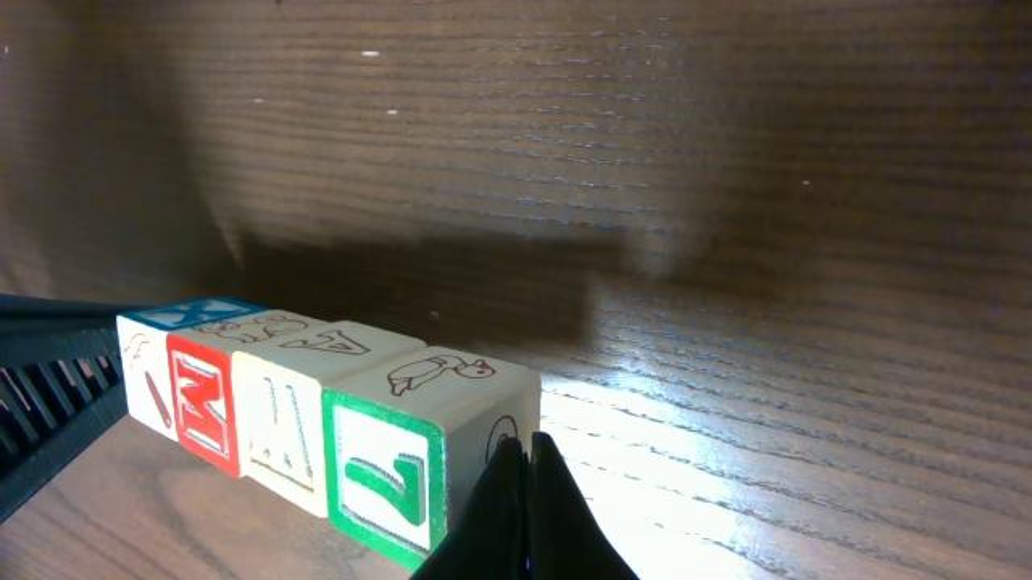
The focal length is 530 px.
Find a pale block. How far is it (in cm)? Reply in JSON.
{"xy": [284, 371], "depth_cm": 10.2}
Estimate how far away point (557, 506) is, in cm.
6.6
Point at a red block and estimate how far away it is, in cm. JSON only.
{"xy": [199, 363], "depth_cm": 12.0}
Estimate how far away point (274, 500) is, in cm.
18.9
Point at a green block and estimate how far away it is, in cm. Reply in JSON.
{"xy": [384, 443], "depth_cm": 8.8}
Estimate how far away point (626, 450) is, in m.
0.136
